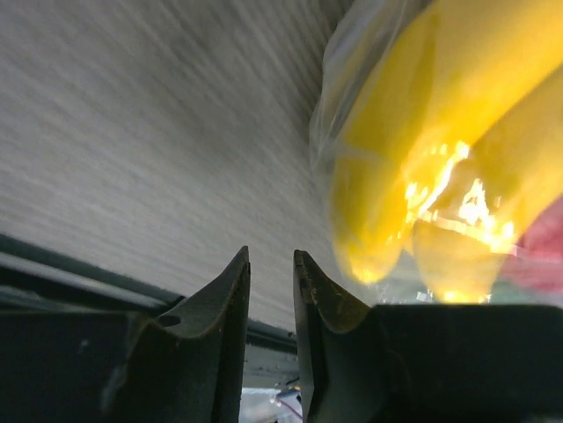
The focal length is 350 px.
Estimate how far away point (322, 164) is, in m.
0.151
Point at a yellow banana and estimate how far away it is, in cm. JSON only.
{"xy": [468, 57], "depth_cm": 9.9}
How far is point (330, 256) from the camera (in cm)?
25.3
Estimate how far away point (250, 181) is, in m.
0.167
